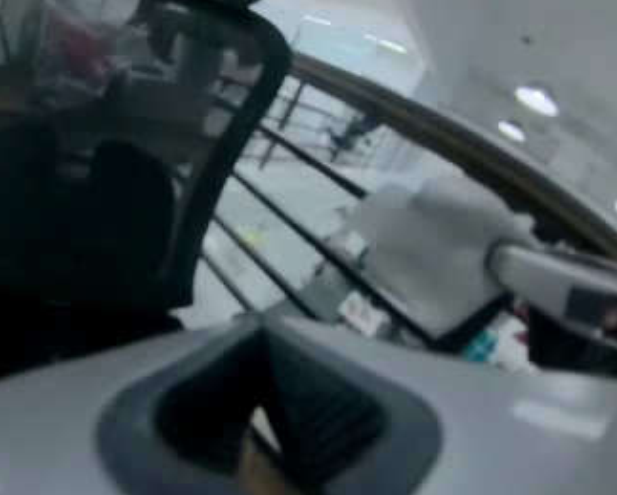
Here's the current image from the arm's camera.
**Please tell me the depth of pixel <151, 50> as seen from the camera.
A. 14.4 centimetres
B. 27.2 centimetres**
B

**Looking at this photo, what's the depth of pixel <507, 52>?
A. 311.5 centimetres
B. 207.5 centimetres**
A

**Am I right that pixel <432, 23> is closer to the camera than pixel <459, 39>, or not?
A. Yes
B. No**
A

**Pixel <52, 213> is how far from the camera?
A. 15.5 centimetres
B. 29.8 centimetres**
B

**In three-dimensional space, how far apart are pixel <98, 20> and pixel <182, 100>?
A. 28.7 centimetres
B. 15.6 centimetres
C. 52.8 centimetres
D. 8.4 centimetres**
B

